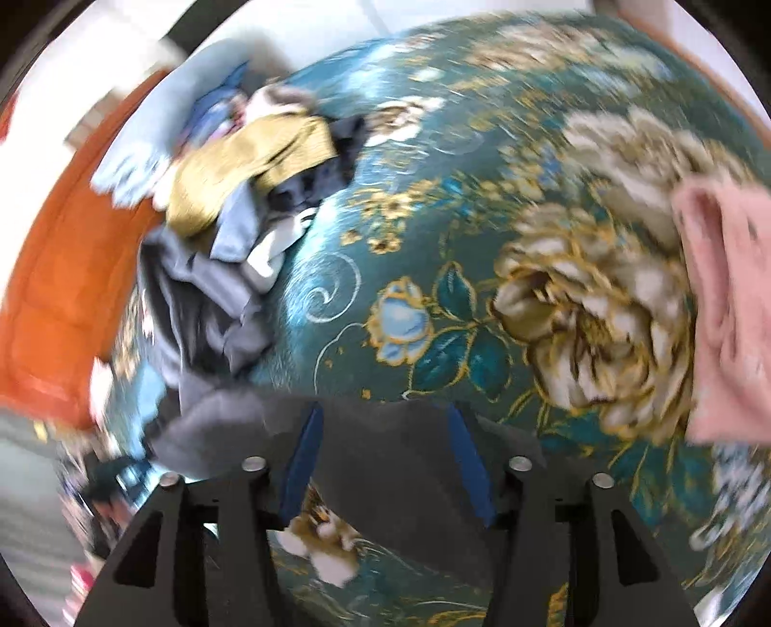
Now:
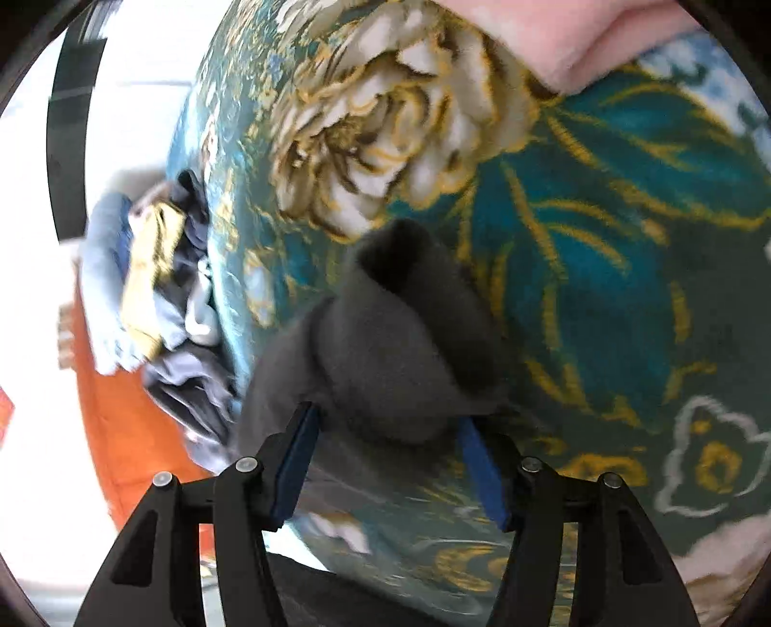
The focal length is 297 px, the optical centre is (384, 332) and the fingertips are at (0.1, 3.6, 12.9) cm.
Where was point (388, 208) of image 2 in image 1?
[587, 412]
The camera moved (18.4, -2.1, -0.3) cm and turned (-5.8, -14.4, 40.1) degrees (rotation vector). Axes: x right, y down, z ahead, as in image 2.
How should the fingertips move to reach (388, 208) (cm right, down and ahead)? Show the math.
Same point in image 1: (587, 412)
Lens distortion: too large to triangulate
Depth by eye ≈ 13.4 cm
Right of the camera ≈ 0.2 cm
Down from the camera ≈ -5.9 cm
Offset = (right, down, depth) - fingertips = (0.2, -5.9, 13.4) - (0.1, 3.6, 12.9) = (0.1, -9.5, 0.5) cm
If I closed now, would that point be between the fingertips? no
